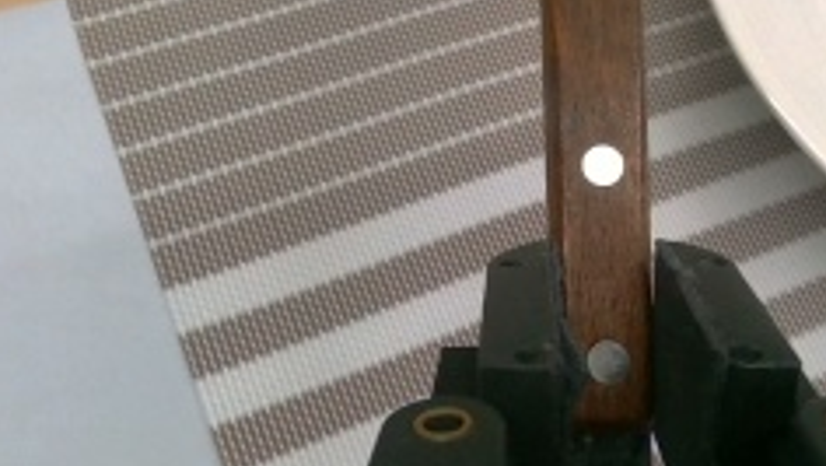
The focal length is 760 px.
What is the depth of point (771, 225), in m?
0.198
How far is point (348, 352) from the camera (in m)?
0.176
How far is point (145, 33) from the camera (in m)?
0.194
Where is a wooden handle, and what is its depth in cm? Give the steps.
Location: (586, 61)
Opposite edges: (549, 155), (647, 152)
Size in pixels = sqrt((647 - 549)**2 + (155 - 152)**2) = 98 px
Actual size ~ 1.2 cm
Distance = focal length * actual size / size in pixels = 760 * 1.2 / 98 = 9.3 cm
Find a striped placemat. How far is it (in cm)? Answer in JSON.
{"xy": [302, 8], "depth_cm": 20.1}
